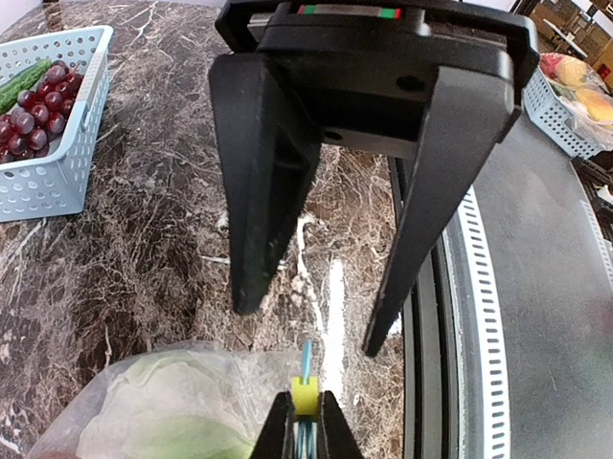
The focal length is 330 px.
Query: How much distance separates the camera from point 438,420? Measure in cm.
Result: 23.2
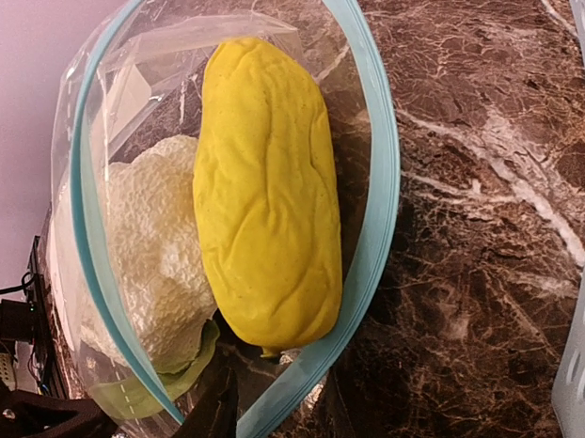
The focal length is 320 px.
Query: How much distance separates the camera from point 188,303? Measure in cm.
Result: 10.9
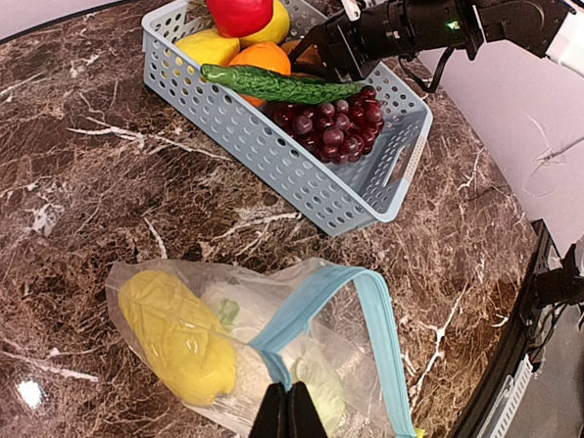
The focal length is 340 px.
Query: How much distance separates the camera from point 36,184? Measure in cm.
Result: 23.9
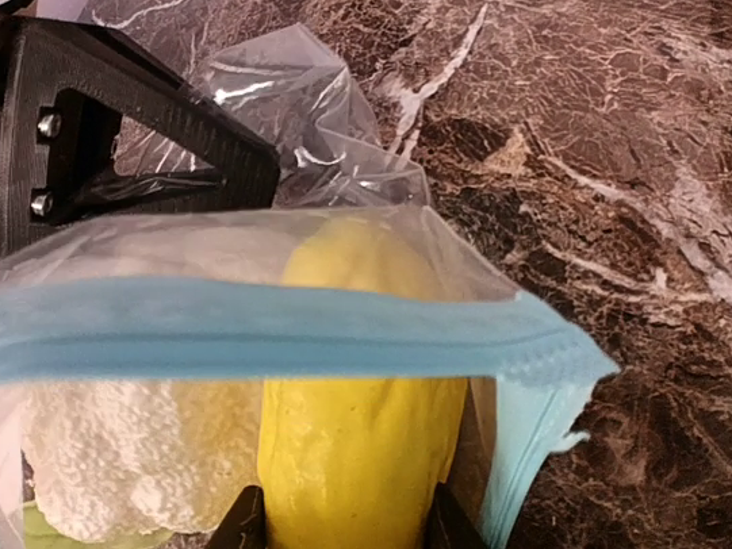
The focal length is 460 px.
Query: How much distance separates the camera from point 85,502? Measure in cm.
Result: 8.6
